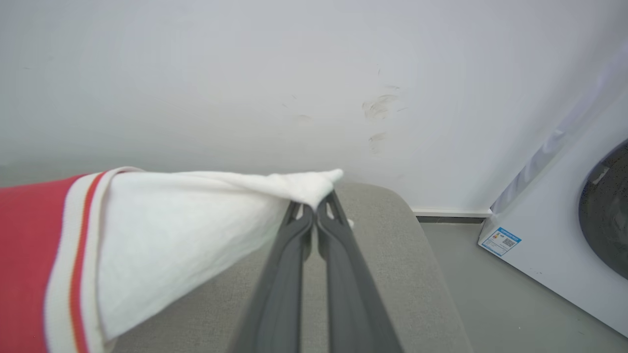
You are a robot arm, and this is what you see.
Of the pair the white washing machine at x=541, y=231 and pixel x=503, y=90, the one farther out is the white washing machine at x=541, y=231.
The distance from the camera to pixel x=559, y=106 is 0.630 metres.
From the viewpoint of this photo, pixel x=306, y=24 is 0.478 metres away.
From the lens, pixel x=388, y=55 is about 0.526 metres away.
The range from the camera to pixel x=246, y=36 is 0.485 metres.
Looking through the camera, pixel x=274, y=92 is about 0.568 metres away.
